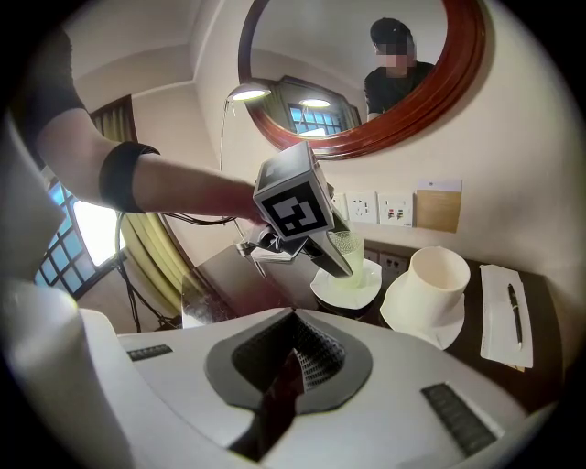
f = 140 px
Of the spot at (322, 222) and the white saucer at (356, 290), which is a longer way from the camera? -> white saucer at (356, 290)
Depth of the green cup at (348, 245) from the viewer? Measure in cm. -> 24.8
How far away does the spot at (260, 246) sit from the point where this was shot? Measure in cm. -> 22.6
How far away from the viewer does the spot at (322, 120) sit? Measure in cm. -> 30.6
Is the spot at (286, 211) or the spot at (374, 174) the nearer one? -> spot at (286, 211)
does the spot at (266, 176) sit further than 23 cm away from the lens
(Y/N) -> N
